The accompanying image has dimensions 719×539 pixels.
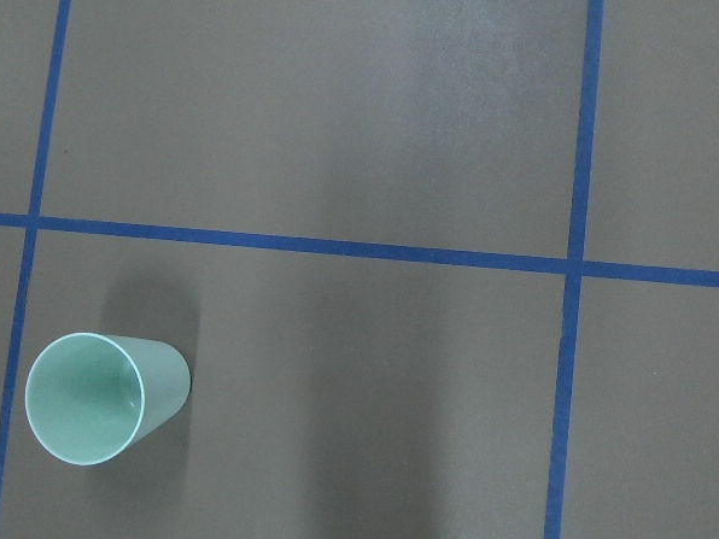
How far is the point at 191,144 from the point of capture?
1.366ft

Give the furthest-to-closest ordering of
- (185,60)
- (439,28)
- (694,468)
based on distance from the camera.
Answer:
1. (185,60)
2. (439,28)
3. (694,468)

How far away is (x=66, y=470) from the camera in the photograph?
1.361ft

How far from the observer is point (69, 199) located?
429mm

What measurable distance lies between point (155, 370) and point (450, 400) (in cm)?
19.4

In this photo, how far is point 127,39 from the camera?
1.411 feet

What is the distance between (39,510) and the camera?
1.364 ft

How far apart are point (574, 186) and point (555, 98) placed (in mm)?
62

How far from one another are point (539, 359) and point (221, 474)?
23.6 cm

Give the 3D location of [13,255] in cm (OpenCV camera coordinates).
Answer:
(-27.2, -1.1, 43.3)

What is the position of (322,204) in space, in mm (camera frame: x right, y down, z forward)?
(-26, -47, 398)

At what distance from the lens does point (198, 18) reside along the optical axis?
422 mm

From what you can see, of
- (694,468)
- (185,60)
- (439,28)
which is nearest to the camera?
(694,468)

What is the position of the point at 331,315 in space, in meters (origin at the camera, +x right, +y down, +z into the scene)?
(-0.020, 0.032, 0.393)

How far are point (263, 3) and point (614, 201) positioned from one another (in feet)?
0.95

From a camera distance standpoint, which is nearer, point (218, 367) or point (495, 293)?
point (495, 293)

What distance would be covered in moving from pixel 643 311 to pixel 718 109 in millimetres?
141

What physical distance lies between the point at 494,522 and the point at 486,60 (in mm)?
313

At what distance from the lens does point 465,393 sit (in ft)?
1.23

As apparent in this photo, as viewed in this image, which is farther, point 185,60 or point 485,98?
point 185,60

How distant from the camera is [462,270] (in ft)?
1.25

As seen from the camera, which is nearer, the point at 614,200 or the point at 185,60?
the point at 614,200

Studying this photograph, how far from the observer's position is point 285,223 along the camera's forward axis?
402mm
